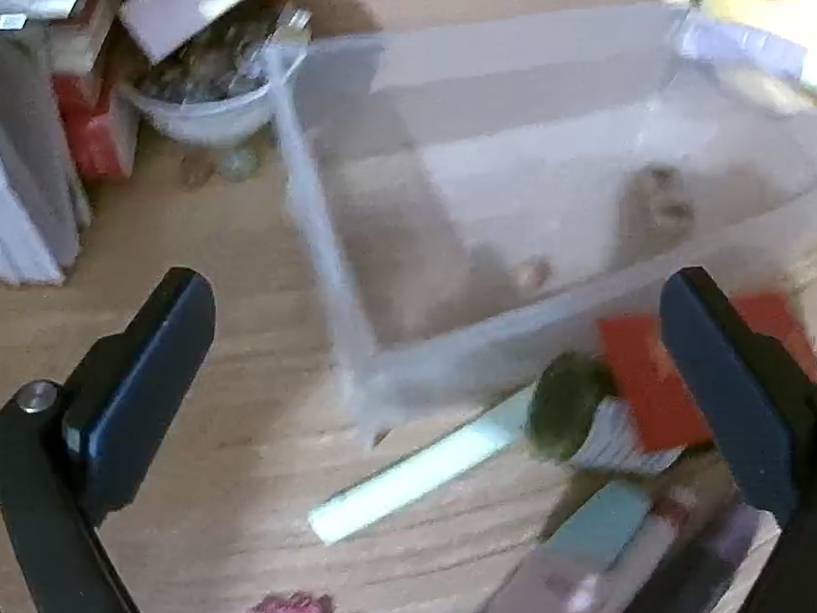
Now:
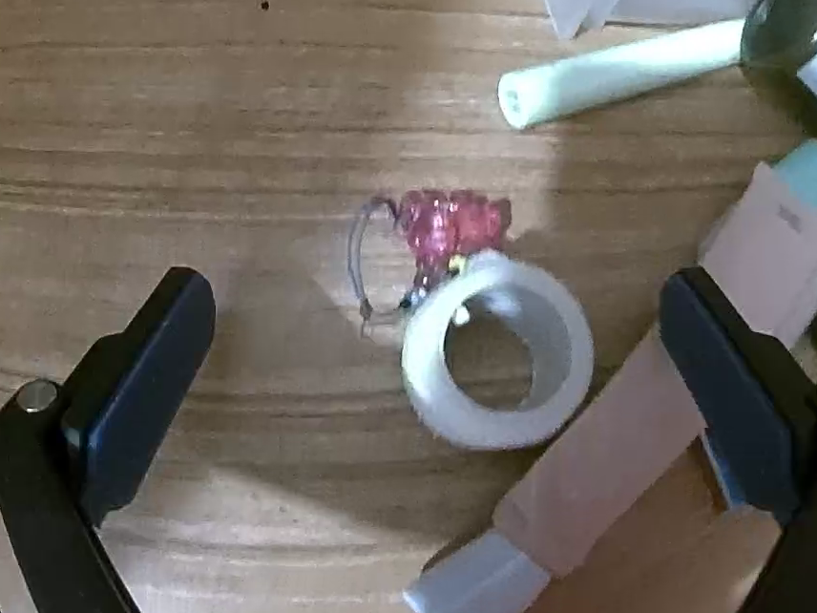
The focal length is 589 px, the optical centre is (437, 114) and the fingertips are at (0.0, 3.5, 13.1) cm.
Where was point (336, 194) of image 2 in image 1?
[207, 602]
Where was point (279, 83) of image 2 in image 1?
[150, 525]
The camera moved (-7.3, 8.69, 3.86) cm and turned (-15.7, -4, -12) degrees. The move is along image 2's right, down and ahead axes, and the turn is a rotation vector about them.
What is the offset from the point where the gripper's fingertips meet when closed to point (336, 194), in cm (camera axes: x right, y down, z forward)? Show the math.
In image 1: (207, 602)
Lens distortion: too large to triangulate
Depth ≈ 14.5 cm
Right of the camera = (x - centre x) * depth / focal length = (336 - 437) * 14.5 / 589 = -2.5 cm
Down from the camera = (y - centre y) * depth / focal length = (194 - 114) * 14.5 / 589 = 2.0 cm
Offset = (right, down, depth) - fingertips = (-2.5, 2.0, 14.5) - (0.0, 3.5, 13.1) = (-2.5, -1.5, 1.4) cm
Between the fingers? no
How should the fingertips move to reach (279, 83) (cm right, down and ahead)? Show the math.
In image 1: (150, 525)
Lens distortion: too large to triangulate
Depth ≈ 16.1 cm
Right of the camera = (x - centre x) * depth / focal length = (279 - 437) * 16.1 / 589 = -4.3 cm
Down from the camera = (y - centre y) * depth / focal length = (83 - 114) * 16.1 / 589 = -0.8 cm
Offset = (right, down, depth) - fingertips = (-4.3, -0.8, 16.1) - (0.0, 3.5, 13.1) = (-4.3, -4.3, 3.0) cm
Between the fingers? no
